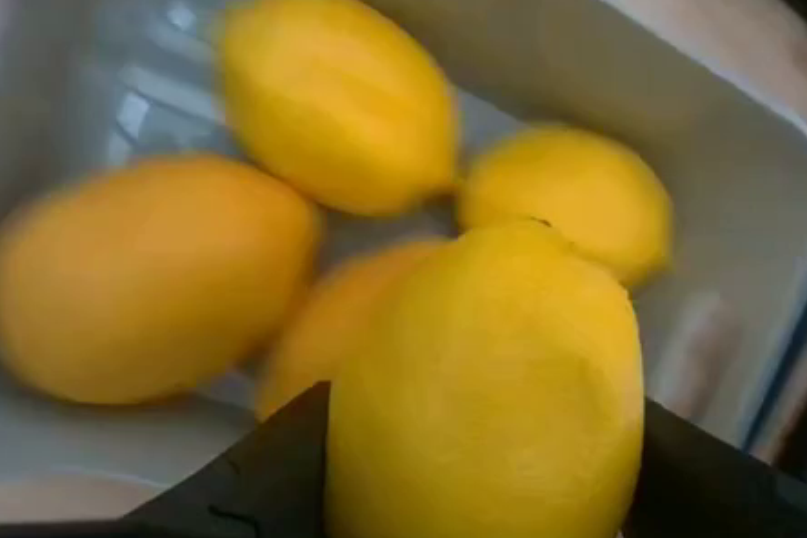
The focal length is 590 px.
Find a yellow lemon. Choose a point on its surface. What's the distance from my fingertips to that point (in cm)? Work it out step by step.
Where the fingertips would meet: at (489, 410), depth ≈ 10.9 cm
Yellow lemon: at (342, 117), depth ≈ 14.1 cm
Forward = object depth − fingertip depth = 14.1 − 10.9 = 3.2 cm
Right of the fingertips ≈ -3.2 cm
Down from the fingertips ≈ -6.5 cm
Straight-line distance = √(forward² + right² + down²) = √(3.2² + (-3.2)² + (-6.5)²) = 7.9 cm
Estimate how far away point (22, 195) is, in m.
0.168
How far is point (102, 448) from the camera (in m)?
0.140
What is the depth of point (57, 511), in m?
0.188
